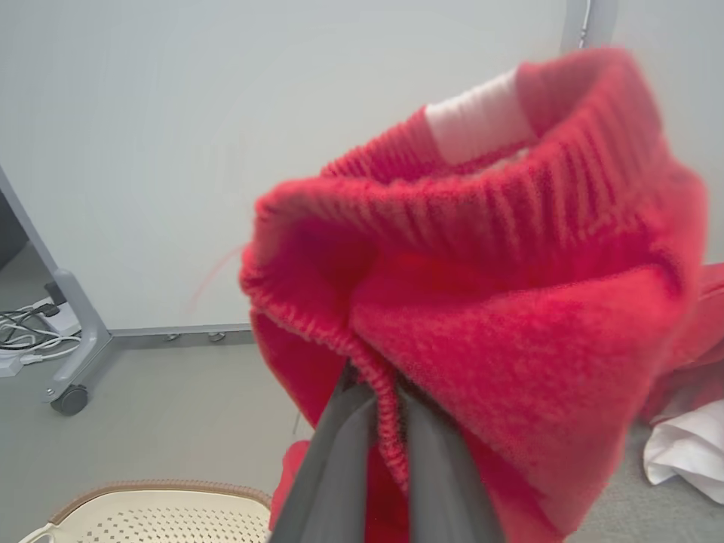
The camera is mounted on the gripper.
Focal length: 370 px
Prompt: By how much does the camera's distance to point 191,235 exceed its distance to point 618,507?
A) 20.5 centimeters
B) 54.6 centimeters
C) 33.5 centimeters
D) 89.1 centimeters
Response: B

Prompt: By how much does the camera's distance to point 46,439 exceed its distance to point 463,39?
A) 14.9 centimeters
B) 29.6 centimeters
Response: A

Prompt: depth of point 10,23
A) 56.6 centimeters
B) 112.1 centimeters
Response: A

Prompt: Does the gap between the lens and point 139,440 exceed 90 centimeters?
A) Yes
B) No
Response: B

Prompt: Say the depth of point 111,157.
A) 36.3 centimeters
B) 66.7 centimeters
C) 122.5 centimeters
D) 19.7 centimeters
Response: B

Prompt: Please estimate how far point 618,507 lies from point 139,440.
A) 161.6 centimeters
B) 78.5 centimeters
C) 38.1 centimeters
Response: B

